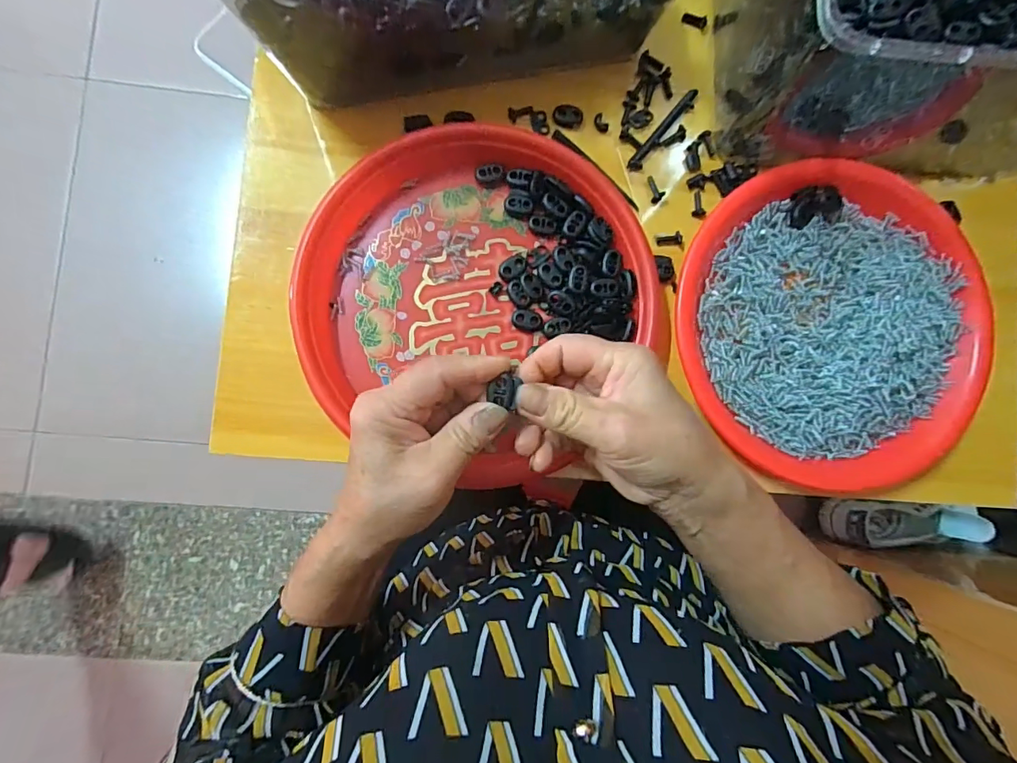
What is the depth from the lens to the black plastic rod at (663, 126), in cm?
36.0
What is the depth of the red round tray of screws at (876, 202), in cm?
34.2
